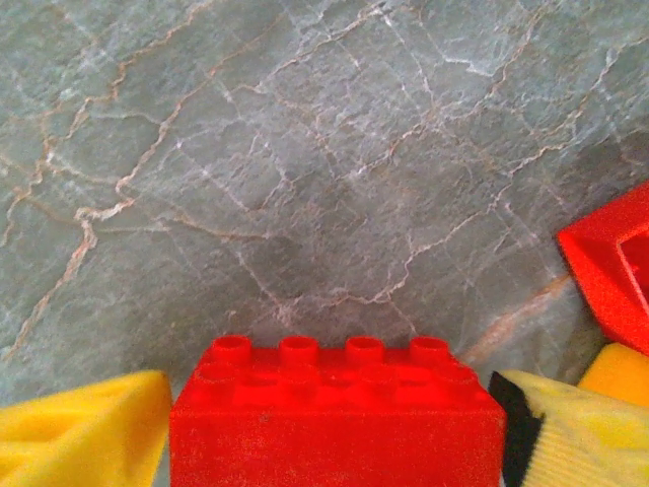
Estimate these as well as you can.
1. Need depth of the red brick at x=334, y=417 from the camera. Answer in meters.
0.073
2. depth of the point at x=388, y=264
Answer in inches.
4.0
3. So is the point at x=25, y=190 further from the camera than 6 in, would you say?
no
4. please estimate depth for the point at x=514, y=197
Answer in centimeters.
10.2
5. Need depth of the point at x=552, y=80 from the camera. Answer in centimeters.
9.9
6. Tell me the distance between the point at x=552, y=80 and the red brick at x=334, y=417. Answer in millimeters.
95
